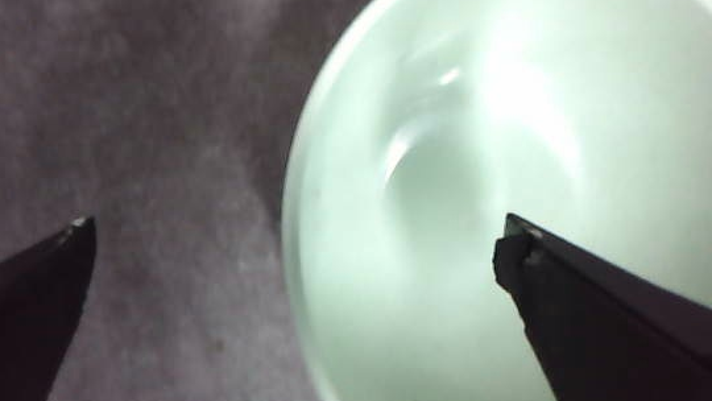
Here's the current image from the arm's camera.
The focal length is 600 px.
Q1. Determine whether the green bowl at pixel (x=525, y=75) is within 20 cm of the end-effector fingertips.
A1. yes

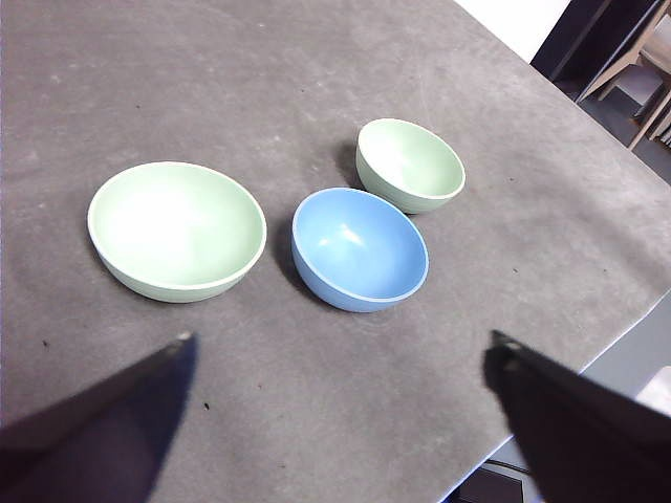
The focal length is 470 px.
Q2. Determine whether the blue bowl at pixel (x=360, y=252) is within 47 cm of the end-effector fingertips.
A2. yes

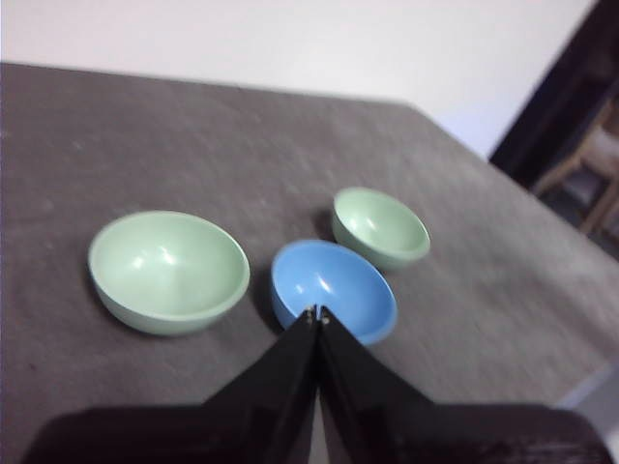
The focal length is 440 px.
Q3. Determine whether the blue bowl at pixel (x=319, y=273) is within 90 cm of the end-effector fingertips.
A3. yes

